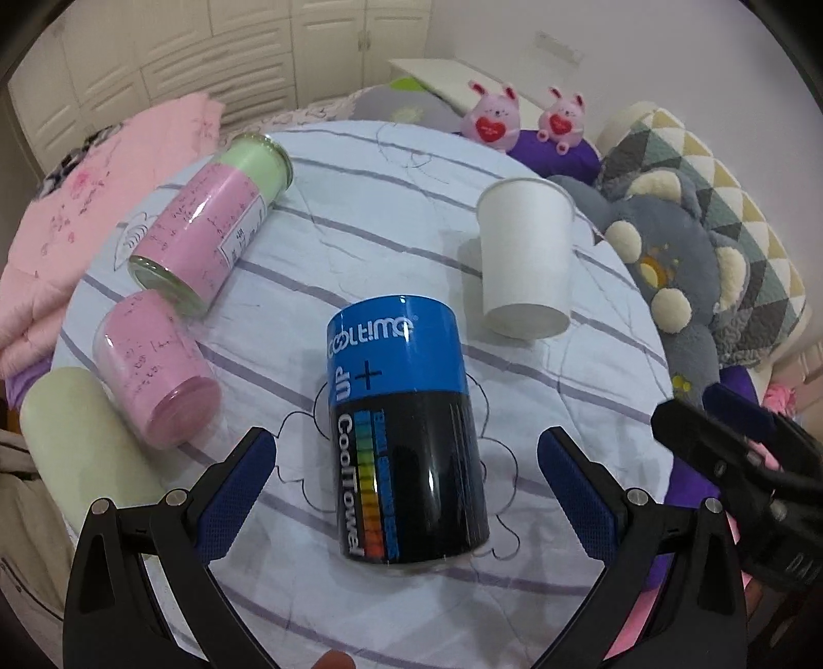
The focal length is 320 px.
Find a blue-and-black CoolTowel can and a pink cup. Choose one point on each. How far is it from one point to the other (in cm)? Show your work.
Blue-and-black CoolTowel can: pixel (404, 437), depth ≈ 10.9 cm
Pink cup: pixel (155, 370), depth ≈ 11.7 cm
Offset in the image plane ≈ 12.1 cm
Depth offset = 11.7 − 10.9 = 0.8 cm
Total distance = √(offset in the image plane² + depth offset²) = √(12.1² + 0.8²) = 12.1 cm
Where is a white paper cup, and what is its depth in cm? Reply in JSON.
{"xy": [524, 214], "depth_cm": 16.8}
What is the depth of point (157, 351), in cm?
12.2
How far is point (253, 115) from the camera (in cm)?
127.2
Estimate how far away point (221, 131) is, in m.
1.249
